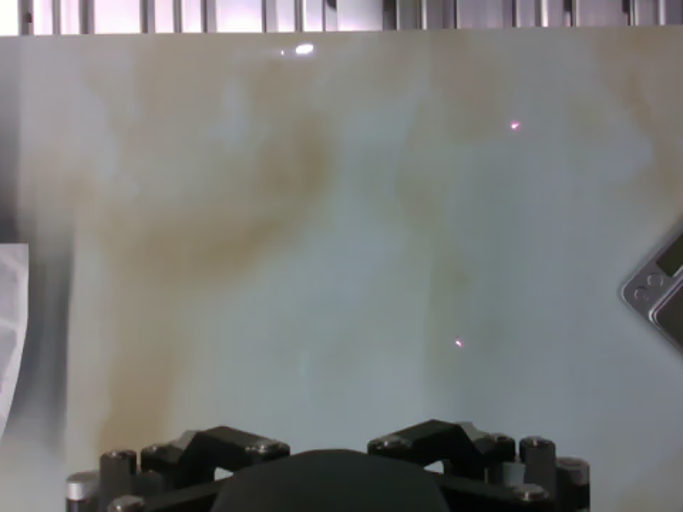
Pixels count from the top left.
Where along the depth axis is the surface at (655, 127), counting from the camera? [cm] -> 42.8 cm.
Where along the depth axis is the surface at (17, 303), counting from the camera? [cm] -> 39.0 cm.
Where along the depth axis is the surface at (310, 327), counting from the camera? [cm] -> 42.3 cm.
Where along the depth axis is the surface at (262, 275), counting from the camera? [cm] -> 42.2 cm.
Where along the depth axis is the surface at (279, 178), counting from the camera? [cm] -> 42.2 cm.
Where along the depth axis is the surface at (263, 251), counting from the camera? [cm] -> 42.2 cm.
